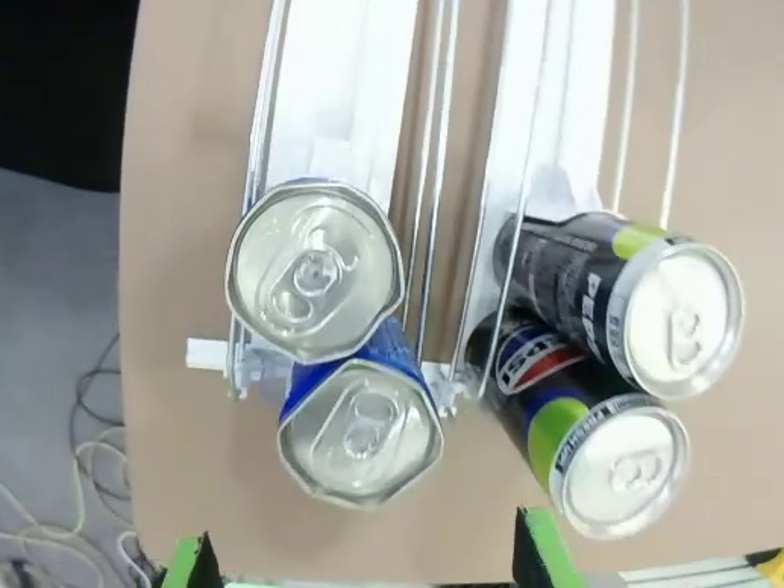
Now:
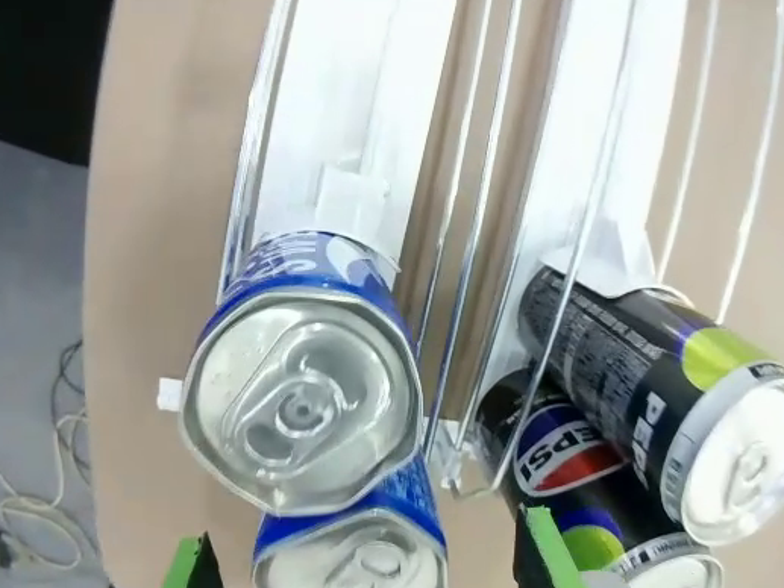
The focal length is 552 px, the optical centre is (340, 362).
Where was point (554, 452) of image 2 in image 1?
[527, 357]
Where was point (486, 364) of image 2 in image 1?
[467, 305]
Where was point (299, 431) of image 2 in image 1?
[313, 291]
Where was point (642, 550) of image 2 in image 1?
[603, 406]
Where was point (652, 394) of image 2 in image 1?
[591, 274]
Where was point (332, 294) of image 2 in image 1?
[326, 182]
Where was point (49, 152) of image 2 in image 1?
[62, 180]
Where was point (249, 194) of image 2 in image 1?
[259, 174]
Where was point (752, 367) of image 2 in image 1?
[668, 238]
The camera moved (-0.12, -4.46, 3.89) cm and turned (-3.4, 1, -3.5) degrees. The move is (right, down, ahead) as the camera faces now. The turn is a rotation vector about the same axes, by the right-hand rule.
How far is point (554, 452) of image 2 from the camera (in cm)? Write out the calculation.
In image 1: (527, 357)
Lens distortion: too large to triangulate
Depth ≈ 19.5 cm
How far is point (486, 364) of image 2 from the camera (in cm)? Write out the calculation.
In image 1: (467, 305)
Lens distortion: small
Corrected for the turn = (467, 305) rotated by (3.4, -1, 3.5) degrees = (462, 280)
Disparity in y = 280 - 364 = -84 px
Pixels from centre = 280 - 362 = -82 px
Depth = (focal length * move down - pixels from centre * move ahead) / disparity = (552 * (-4.46) - (-82) * 3.89) / (-84) = (-2461.92 - (-318.98)) / (-84) = -2142.94 / (-84) = 25.5 cm
